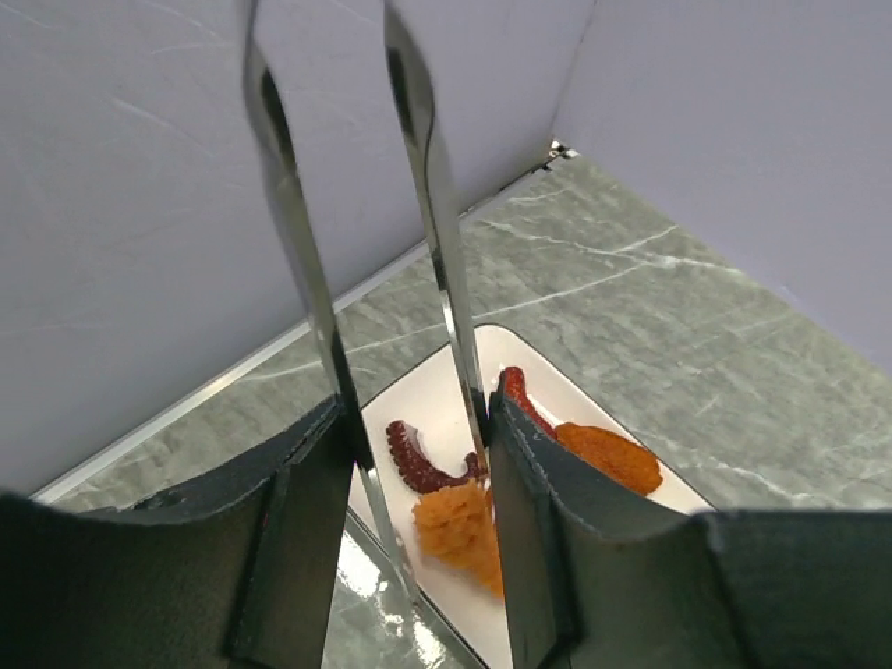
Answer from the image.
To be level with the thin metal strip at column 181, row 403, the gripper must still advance 10.4 centimeters.
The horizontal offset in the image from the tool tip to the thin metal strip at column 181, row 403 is 16.3 centimeters left.
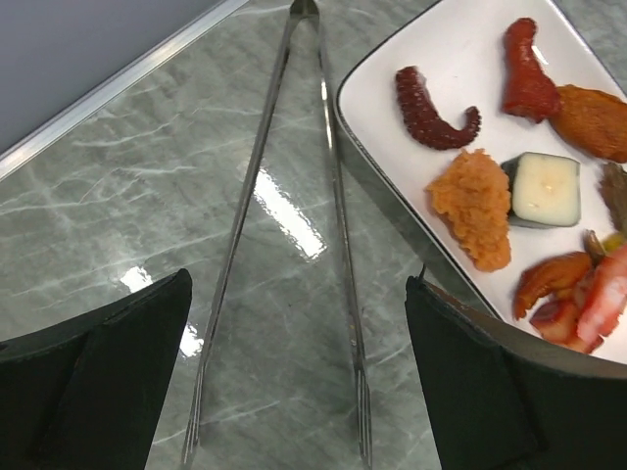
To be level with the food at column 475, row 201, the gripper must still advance 6.6 centimeters.
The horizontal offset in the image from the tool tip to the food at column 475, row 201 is 9.3 centimeters right.
